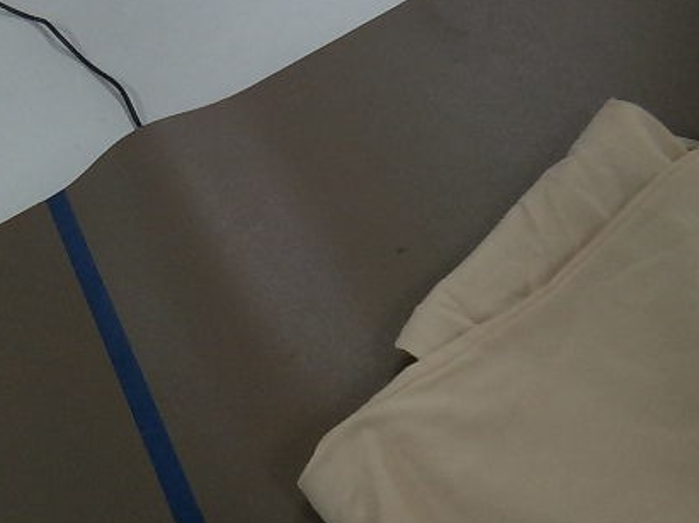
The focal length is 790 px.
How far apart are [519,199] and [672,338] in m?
0.08

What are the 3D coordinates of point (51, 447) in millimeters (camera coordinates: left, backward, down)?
(118, -305, 74)

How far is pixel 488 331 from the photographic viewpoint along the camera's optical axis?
0.987 feet

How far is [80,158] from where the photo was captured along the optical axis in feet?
1.67

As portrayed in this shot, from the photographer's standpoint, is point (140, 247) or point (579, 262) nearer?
point (579, 262)

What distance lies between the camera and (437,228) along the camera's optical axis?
0.33 m

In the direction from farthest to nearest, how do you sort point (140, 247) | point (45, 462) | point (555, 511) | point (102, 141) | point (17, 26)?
point (17, 26) > point (102, 141) > point (140, 247) > point (45, 462) > point (555, 511)

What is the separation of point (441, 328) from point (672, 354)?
0.08m

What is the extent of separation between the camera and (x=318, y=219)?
33.5 cm

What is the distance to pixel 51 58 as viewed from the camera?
0.56 m

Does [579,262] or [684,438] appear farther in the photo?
[579,262]

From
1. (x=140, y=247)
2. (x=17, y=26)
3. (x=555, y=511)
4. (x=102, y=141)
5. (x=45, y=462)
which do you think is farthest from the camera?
(x=17, y=26)

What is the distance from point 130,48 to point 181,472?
35.7cm

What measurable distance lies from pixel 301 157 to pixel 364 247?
0.06 metres

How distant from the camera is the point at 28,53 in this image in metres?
0.56

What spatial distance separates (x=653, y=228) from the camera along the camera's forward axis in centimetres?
31.1

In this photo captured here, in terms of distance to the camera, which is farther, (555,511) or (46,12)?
(46,12)

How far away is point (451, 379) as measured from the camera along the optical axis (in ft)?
0.97

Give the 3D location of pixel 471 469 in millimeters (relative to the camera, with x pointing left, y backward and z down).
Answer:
(-42, -279, 72)

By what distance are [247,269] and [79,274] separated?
77mm

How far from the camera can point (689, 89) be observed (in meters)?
0.34

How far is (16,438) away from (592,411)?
8.65 inches

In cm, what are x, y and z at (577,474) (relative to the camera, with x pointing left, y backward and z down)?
(-7.6, -27.4, 7.1)
